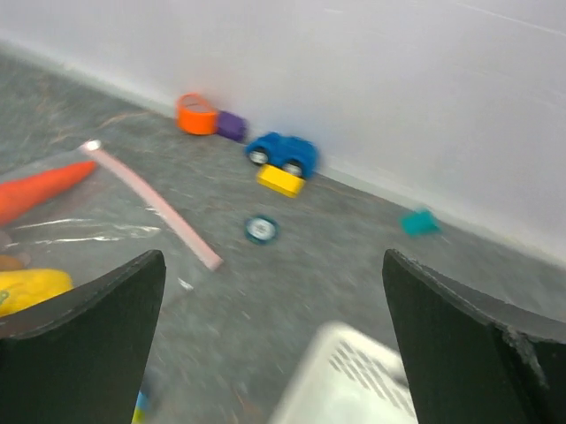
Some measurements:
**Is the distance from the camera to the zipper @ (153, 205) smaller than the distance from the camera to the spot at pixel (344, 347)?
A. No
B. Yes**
A

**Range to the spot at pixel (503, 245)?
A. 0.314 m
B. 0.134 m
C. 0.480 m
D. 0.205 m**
C

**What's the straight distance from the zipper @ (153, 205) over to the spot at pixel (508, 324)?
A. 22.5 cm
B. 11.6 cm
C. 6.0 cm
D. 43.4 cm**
D

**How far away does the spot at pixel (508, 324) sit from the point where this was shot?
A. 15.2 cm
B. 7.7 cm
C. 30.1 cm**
B

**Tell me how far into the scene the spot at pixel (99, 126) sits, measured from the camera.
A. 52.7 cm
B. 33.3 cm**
A

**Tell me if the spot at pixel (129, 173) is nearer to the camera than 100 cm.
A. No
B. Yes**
B

